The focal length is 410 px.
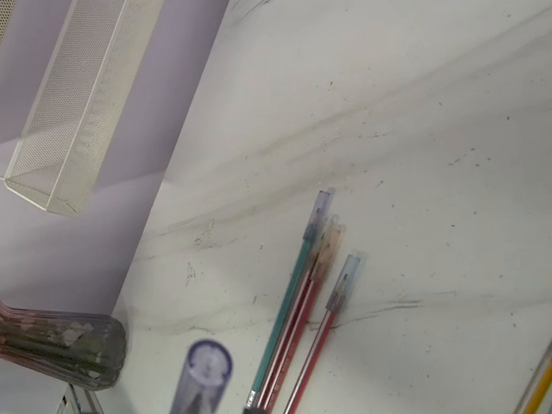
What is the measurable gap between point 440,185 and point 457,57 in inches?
3.94

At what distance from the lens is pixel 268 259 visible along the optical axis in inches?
17.35

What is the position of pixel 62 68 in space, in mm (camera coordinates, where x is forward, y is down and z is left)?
(538, -191, 311)

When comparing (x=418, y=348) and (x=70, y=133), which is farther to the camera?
(x=70, y=133)

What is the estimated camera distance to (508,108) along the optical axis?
13.11 inches

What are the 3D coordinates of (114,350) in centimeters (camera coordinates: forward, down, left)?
(57.4, 20.1, 24.2)

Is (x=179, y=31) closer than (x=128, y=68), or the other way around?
(x=128, y=68)

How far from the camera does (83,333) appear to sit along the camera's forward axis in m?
0.54

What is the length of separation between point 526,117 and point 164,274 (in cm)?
43.0

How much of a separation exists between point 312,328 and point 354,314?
0.04 metres

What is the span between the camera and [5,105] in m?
0.52

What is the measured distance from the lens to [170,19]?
0.67 metres

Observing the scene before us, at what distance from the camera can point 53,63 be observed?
0.54 metres

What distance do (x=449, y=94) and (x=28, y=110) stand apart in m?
0.53

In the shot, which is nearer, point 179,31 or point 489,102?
point 489,102

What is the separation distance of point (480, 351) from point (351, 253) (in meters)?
0.11

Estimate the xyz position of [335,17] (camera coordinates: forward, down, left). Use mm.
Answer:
(490, -199, -60)

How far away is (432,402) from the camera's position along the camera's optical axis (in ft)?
0.99

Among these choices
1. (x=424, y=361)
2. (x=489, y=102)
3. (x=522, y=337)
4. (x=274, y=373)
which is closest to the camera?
(x=522, y=337)

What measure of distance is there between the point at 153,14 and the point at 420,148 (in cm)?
37.6

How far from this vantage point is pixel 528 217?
0.30 meters

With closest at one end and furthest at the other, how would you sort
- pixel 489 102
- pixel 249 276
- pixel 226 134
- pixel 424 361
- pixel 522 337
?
pixel 522 337 < pixel 424 361 < pixel 489 102 < pixel 249 276 < pixel 226 134

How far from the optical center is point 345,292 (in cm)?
36.8
